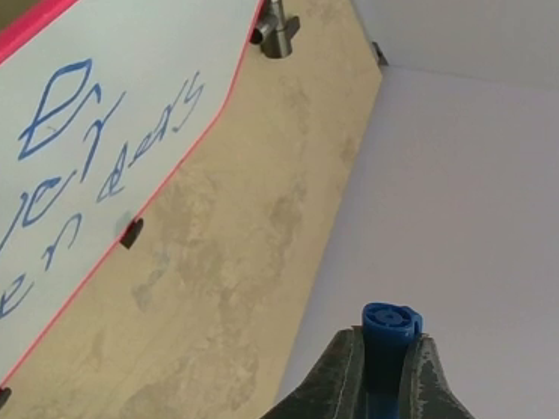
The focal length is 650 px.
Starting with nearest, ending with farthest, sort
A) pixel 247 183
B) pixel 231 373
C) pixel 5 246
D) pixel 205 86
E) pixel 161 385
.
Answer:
pixel 5 246 < pixel 205 86 < pixel 161 385 < pixel 247 183 < pixel 231 373

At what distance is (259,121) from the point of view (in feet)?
2.392

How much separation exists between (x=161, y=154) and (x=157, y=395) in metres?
0.278

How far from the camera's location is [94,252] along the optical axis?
47.9cm

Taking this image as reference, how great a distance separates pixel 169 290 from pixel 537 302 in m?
0.477

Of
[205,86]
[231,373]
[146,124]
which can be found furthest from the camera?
[231,373]

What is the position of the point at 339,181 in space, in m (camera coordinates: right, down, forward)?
(0.090, -0.040, 0.953)

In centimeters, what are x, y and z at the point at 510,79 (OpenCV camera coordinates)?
(34.6, -19.9, 94.1)

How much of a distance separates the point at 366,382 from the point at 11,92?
6.89 inches

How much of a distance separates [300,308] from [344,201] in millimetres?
179

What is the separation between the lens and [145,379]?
0.641 metres

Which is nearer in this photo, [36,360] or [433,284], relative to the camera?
[36,360]

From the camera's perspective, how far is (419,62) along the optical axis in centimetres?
99.7

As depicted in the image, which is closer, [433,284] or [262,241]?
[262,241]

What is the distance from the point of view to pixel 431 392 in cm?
10.2

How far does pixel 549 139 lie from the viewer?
0.899 metres

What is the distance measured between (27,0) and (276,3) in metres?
0.269

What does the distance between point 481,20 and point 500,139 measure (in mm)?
182

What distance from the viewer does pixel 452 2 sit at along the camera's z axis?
833 millimetres

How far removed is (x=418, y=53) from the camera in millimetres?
975

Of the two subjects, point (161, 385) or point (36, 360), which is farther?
point (161, 385)

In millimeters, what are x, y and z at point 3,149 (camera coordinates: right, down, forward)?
(-99, -21, 267)

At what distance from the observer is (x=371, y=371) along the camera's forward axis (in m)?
0.134
